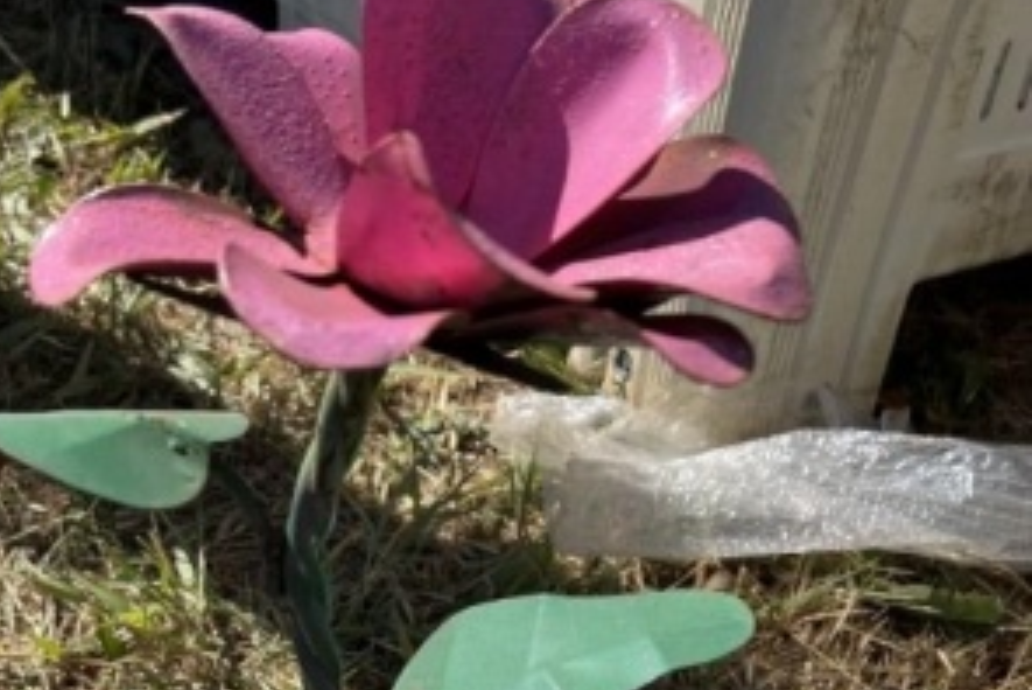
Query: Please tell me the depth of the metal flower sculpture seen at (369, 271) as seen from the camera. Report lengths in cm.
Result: 116.5 centimeters, roughly.
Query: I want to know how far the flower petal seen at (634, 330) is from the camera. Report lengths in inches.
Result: The camera is 44.9 inches from the flower petal seen at (634, 330).
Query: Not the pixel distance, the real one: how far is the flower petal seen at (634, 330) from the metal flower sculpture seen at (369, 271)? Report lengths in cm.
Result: Looks like 11.1 centimeters.
